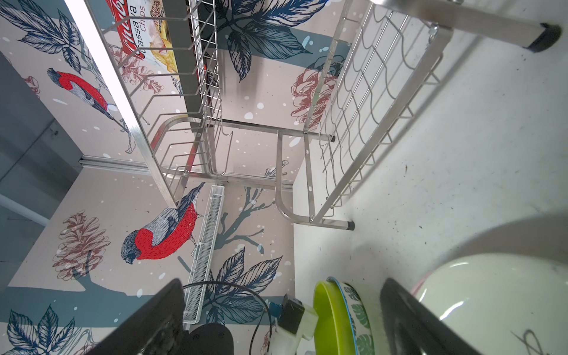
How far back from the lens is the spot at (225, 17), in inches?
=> 19.3 inches
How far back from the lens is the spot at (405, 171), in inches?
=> 10.5 inches
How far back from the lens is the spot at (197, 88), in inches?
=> 17.5 inches
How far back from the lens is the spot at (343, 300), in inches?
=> 8.8 inches
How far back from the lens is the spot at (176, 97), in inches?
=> 26.1 inches
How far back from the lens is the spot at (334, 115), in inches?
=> 21.3 inches
